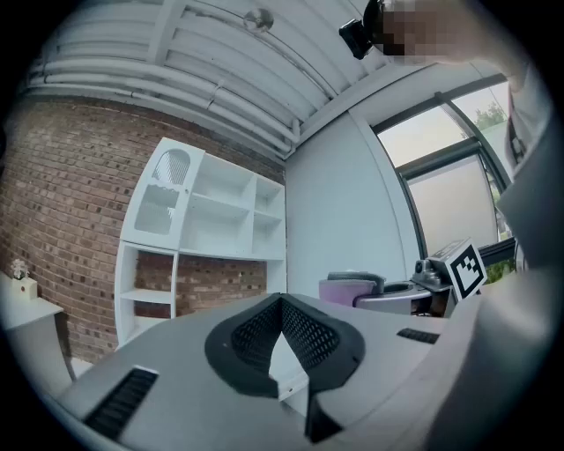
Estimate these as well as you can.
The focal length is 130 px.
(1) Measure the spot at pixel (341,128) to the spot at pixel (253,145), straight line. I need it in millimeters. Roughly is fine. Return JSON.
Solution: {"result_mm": 1049}
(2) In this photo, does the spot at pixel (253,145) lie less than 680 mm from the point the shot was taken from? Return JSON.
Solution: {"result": false}
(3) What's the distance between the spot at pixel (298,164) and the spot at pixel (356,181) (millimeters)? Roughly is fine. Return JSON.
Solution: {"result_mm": 832}
